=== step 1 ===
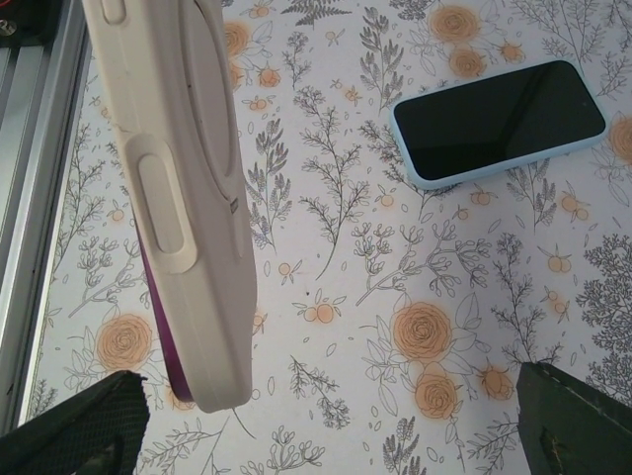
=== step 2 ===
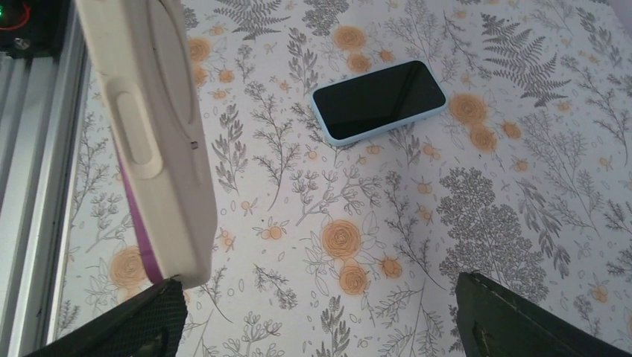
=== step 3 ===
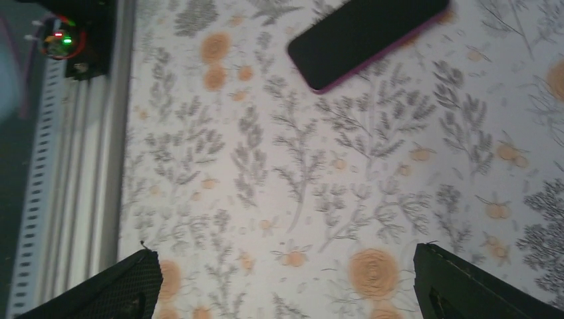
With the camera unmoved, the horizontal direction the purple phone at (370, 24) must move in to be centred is left.
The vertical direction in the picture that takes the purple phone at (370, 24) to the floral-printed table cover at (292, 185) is down.
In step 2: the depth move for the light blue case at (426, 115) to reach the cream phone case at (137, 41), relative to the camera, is closer
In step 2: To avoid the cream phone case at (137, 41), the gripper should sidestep right.
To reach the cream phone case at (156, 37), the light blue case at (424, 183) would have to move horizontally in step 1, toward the left.
